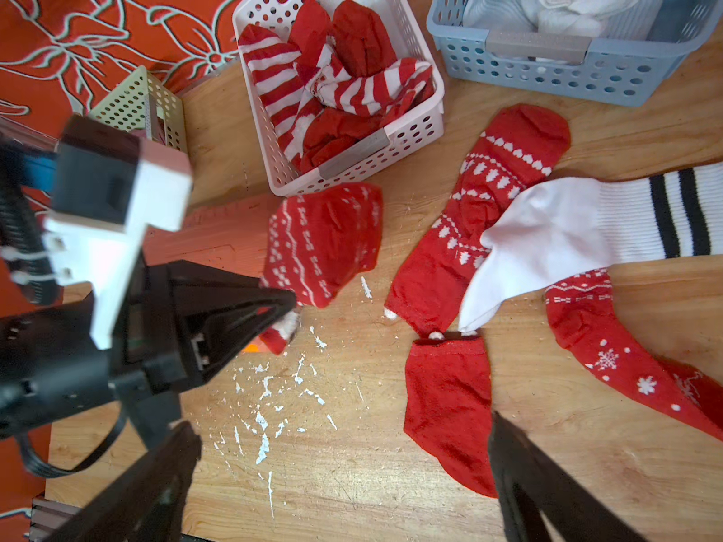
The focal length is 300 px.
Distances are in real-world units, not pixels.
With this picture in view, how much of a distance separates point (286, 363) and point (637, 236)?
398 mm

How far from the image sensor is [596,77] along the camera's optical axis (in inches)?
11.17

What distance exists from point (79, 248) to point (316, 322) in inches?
11.39

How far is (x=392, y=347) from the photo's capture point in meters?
0.358

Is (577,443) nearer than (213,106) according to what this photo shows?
Yes

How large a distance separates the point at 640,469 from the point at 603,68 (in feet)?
1.036

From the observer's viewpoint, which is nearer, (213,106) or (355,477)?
(355,477)

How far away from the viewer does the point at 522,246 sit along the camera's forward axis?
0.934ft

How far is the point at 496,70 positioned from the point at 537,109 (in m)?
0.057

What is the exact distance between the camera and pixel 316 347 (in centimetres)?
39.4

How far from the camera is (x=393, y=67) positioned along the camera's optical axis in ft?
0.979

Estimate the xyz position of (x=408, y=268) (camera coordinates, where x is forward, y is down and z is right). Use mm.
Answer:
(353, -4, 53)

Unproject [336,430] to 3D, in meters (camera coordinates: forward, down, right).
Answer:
(0.371, 0.180, -0.032)

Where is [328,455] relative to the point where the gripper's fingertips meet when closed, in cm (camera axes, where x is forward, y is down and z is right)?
(27.5, 15.9, -3.6)

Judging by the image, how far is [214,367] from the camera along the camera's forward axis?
0.599 ft

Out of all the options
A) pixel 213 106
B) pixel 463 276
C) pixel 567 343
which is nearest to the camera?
pixel 567 343

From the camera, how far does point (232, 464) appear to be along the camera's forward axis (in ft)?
1.384

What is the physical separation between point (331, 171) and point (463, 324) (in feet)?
0.657

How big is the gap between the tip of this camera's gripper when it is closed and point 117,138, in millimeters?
143

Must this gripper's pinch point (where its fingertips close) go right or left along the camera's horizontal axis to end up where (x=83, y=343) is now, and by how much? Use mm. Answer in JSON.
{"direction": "left", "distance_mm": 140}

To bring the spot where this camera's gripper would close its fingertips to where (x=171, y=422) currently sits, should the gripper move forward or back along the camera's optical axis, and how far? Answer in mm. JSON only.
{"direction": "forward", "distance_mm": 67}

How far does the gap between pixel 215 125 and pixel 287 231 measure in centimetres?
43.5

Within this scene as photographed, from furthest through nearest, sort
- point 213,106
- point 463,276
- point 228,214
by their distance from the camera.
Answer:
point 213,106 > point 228,214 > point 463,276

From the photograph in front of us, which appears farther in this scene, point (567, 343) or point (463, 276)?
point (463, 276)

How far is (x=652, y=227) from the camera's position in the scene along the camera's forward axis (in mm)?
284

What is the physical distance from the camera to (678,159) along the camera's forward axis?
0.940 ft

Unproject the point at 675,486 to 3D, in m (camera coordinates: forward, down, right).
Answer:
(0.261, 0.160, 0.249)
